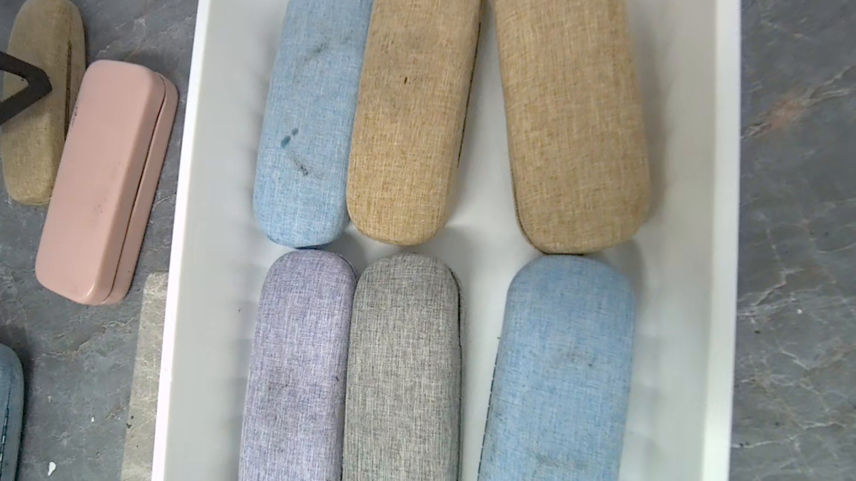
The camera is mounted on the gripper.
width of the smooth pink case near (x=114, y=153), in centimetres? 7.2 cm
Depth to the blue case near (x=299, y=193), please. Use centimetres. 26.0 cm
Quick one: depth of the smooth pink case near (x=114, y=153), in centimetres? 31.8 cm
